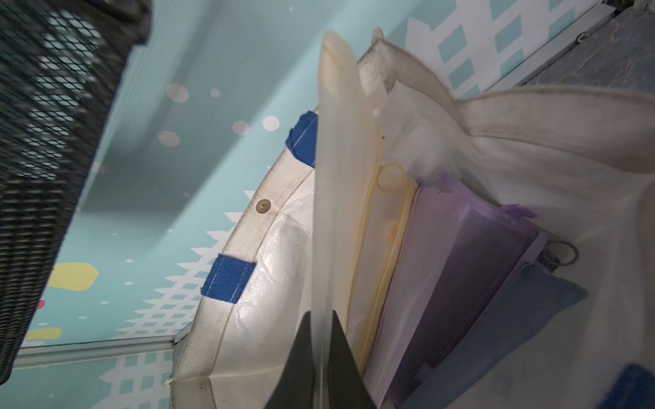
In the gripper's forward direction, the gap from the tips to the canvas bag at (565, 144) measures 2.5 cm.
Aiming the tool tip at the canvas bag at (565, 144) without moving forward requires 9.2 cm right and 6.6 cm up.
